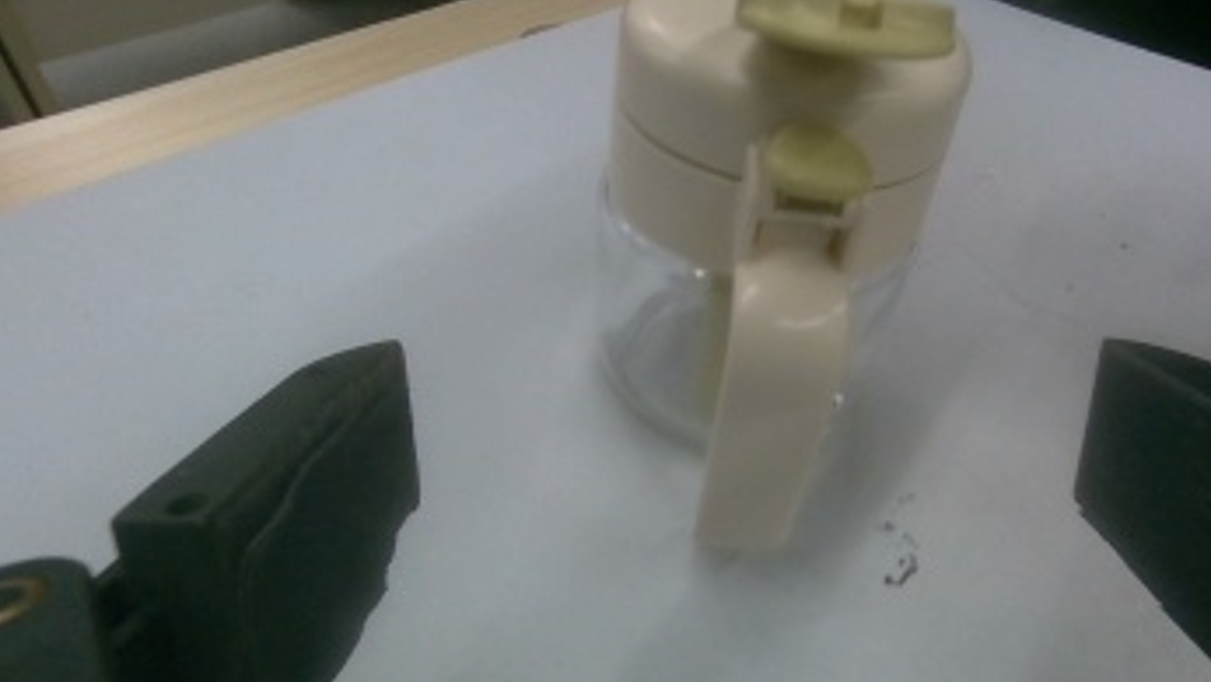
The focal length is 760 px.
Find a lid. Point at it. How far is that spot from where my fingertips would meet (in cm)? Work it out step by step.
Where the fingertips would meet: pixel (737, 376), depth ≈ 11.4 cm
Lid: pixel (729, 78), depth ≈ 14.4 cm
Ahead = object depth - fingertip depth = 14.4 - 11.4 = 3.0 cm
Right of the fingertips ≈ 0.1 cm
Down from the fingertips ≈ -5.4 cm
Distance = √(ahead² + right² + down²) = √(3.0² + 0.1² + (-5.4)²) = 6.2 cm
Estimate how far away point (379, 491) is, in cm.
8.1
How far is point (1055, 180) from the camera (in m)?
0.352
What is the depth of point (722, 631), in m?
0.183
